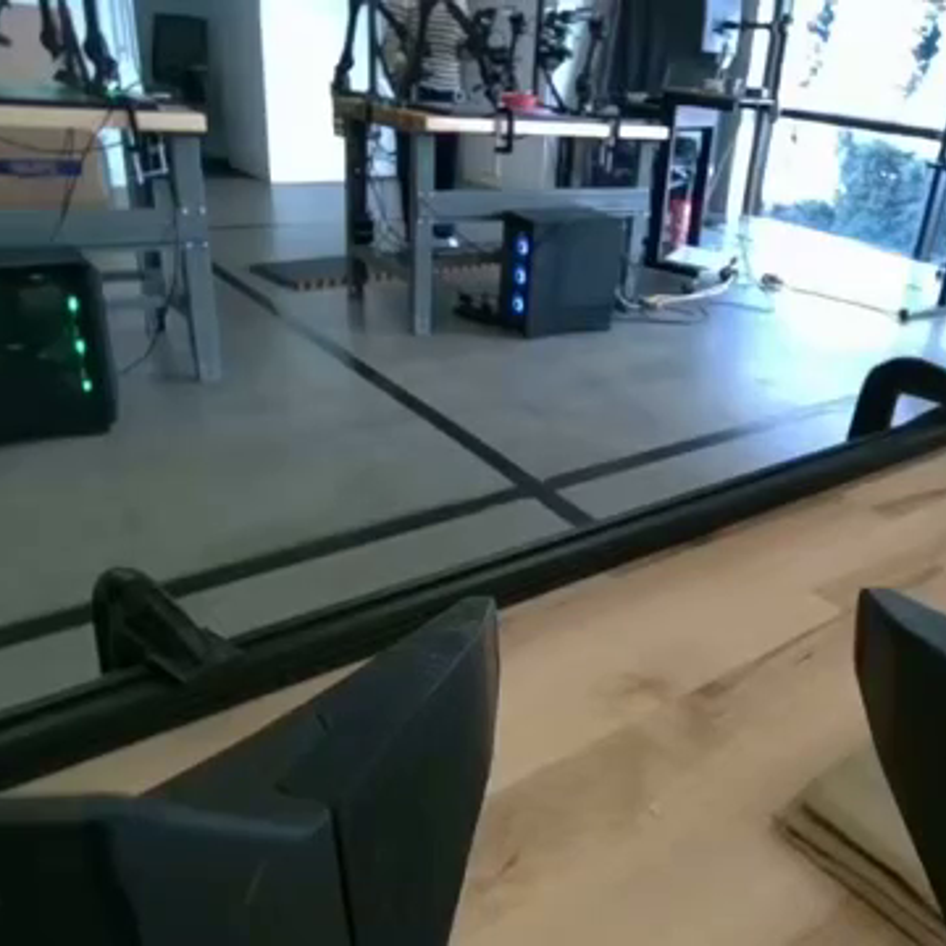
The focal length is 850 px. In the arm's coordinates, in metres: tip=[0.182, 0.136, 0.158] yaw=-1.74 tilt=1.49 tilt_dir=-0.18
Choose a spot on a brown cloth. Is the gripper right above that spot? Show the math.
Brown cloth: at (839, 823)
Going straight down, the gripper lands: below the picture
Error right in the picture ≈ 0.095 m
Error up in the picture ≈ 0.128 m
Picture right, in the arm's axes = (cos(yaw), sin(yaw)) = (cos(-1.74), sin(-1.74)) = (-0.168, -0.986)
Picture up, in the arm's axes = (-sin(yaw), cos(yaw)) = (0.986, -0.168)
Move = error right · picture right + error up · picture up = 0.095 · (-0.168, -0.986) + 0.128 · (0.986, -0.168) = (0.110, -0.115) m
Target = tip + move = (0.182, 0.136) + (0.110, -0.115) = (0.292, 0.021) m
Distance to move = √(0.110² + (-0.115)²) = 0.159 m
Lined up (within 0.02 m)? 0.159 ≥ 0.02, so no
